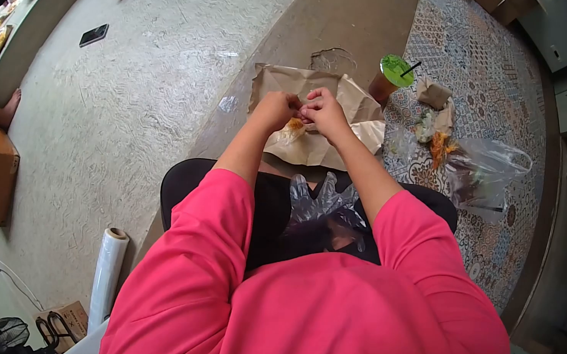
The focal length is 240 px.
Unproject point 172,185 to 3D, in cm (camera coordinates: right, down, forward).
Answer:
(-18.9, 1.6, 37.4)

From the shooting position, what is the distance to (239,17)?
2.097 ft

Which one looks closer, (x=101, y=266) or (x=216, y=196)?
(x=216, y=196)

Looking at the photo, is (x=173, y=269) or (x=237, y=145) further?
(x=237, y=145)

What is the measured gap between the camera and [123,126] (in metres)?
0.59

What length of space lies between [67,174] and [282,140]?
747mm

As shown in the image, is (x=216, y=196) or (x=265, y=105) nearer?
(x=216, y=196)

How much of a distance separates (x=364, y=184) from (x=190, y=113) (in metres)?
0.50

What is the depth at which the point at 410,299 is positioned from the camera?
0.20m

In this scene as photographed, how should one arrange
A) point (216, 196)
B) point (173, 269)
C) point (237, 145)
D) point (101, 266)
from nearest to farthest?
point (173, 269), point (216, 196), point (237, 145), point (101, 266)

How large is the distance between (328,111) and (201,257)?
1.012 ft

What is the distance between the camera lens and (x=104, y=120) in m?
0.58

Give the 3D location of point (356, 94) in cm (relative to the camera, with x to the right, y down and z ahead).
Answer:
(18.8, -20.6, 54.9)

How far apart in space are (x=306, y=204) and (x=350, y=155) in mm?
142

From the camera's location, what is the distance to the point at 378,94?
0.60 meters

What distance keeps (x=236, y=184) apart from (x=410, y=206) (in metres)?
0.26

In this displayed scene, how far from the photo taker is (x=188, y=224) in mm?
273

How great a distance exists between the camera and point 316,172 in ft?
1.82

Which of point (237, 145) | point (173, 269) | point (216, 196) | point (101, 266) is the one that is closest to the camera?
point (173, 269)

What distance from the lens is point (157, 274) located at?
0.668 ft

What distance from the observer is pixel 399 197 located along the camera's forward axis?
0.33 m

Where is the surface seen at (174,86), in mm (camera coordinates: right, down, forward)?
(-322, -272, 614)

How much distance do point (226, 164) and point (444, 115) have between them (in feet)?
2.15
